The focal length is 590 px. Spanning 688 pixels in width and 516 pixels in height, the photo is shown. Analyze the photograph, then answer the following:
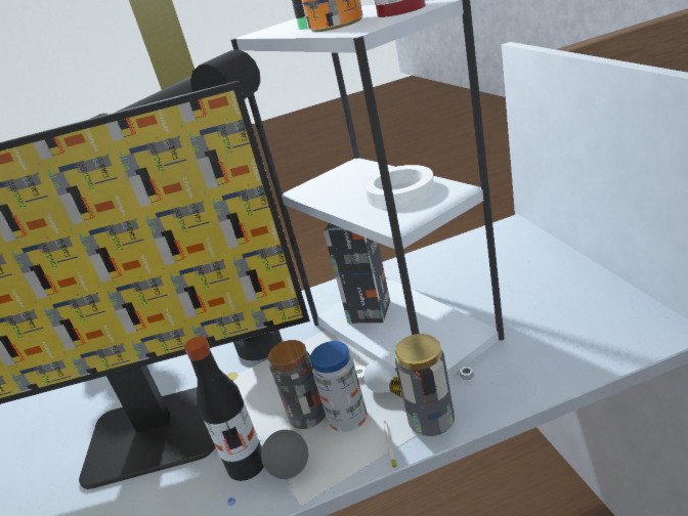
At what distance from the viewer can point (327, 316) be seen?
1131 mm

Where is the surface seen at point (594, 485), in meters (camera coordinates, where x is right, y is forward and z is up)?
(0.614, 1.453, -0.560)

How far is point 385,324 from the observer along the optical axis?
1.071 m

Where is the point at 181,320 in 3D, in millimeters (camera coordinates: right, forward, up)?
(-243, 875, -94)

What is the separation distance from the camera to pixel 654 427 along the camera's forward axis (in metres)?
1.127

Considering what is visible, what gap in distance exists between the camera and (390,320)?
1.076m

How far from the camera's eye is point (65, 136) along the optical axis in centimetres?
72.8

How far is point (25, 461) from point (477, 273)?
88.6cm

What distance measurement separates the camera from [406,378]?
2.609 ft

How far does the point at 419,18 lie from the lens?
0.702 m

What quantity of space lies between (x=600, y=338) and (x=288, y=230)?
0.548 m

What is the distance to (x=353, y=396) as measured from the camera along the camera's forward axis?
85.7 cm

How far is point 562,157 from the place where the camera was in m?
1.117

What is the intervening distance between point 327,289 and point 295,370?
413mm

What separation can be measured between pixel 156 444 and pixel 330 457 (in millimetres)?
294

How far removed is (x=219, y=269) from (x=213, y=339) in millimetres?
122

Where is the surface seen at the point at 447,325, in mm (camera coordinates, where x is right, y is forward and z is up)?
(181, 1030, -117)

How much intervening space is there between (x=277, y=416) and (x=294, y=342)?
148 millimetres
